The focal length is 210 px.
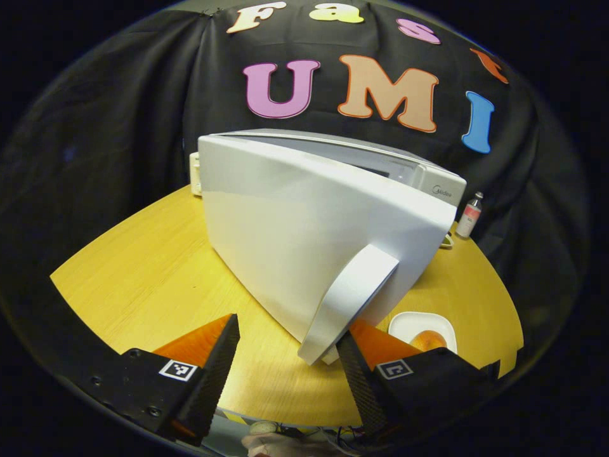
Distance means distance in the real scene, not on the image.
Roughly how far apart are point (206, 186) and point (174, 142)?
0.724 meters

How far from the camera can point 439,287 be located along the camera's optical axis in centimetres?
35.3

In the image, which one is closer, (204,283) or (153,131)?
(204,283)

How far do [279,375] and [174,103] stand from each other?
1065mm

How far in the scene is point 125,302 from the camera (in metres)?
0.216

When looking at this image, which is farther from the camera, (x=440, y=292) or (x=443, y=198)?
(x=440, y=292)

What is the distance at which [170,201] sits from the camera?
0.551 m

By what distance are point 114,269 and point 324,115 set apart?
2.548ft

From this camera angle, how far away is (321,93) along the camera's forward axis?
1.807 feet

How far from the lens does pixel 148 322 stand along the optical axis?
0.664 ft

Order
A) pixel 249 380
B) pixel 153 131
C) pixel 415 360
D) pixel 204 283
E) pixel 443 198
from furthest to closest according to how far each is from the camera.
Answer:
pixel 153 131, pixel 204 283, pixel 443 198, pixel 249 380, pixel 415 360

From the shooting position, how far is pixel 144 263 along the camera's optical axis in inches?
11.95

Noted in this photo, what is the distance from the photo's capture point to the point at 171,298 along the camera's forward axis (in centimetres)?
25.6

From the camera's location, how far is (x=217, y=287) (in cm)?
29.9

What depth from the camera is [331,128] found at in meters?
0.618

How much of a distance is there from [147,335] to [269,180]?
0.291 m

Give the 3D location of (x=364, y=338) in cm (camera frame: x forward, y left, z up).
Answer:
(10.2, -3.8, -7.5)

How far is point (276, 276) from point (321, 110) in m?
0.655

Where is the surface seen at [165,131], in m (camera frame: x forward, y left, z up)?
(0.626, 0.581, 0.485)

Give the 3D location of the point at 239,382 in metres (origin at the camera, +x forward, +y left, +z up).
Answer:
(0.163, 0.071, -0.206)

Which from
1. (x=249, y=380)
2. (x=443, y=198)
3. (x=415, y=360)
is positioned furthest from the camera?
(x=443, y=198)

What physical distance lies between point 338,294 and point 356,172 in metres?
0.075
